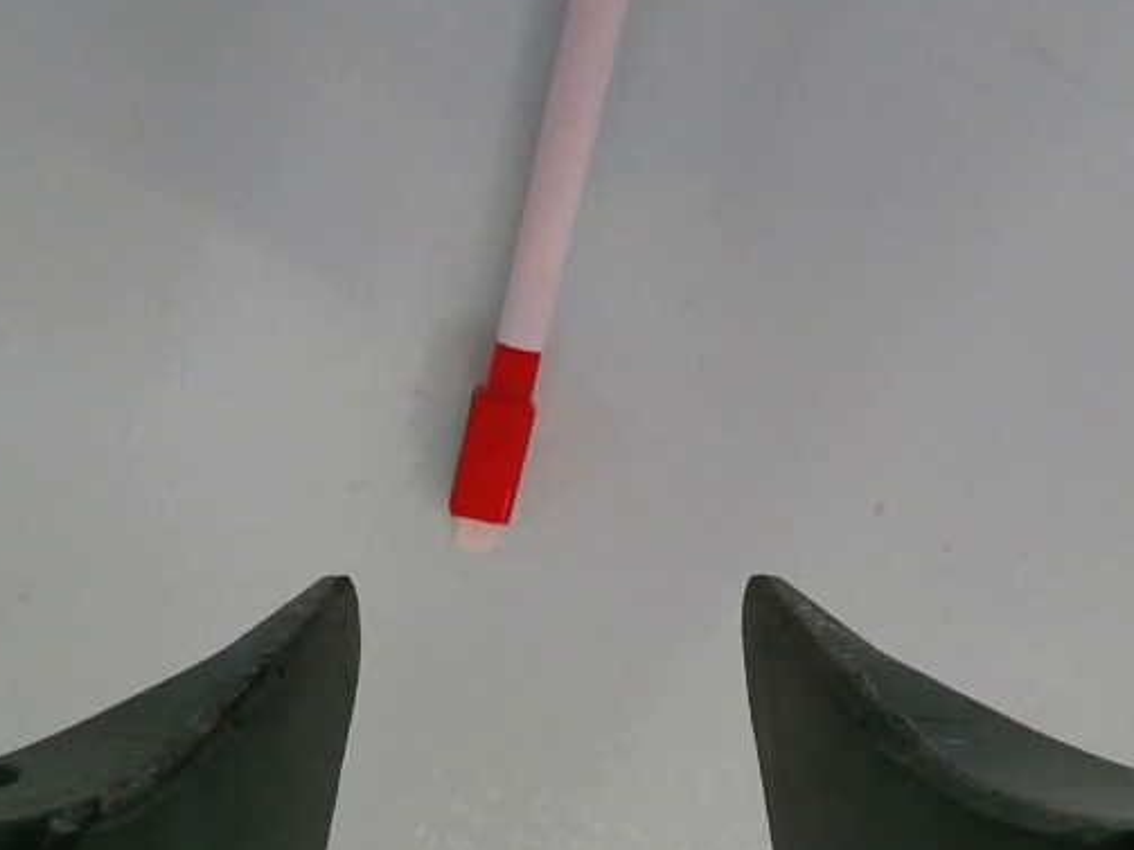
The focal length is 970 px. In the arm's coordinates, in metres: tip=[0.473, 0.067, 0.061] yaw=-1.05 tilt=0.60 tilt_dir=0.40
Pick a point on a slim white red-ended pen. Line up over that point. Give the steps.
Slim white red-ended pen: pixel (542, 264)
Going straight down, the gripper lands at: (531, 497)
Error right in the image ≈ 0.002 m
Error up in the image ≈ 0.047 m
Image right, in the arm's axes = (cos(yaw), sin(yaw)) = (cos(-1.05), sin(-1.05)) = (0.498, -0.867)
Image up, in the arm's axes = (-sin(yaw), cos(yaw)) = (0.867, 0.498)
Move = error right * image right + error up * image up = 0.002 * (0.498, -0.867) + 0.047 * (0.867, 0.498) = (0.042, 0.022) m
Target = tip + move = (0.473, 0.067) + (0.042, 0.022) = (0.515, 0.089) m
Distance to move = sqrt(0.042^2 + 0.022^2) = 0.047 m
Lined up before the move (within 0.02 m)? 0.047 >= 0.02, so no
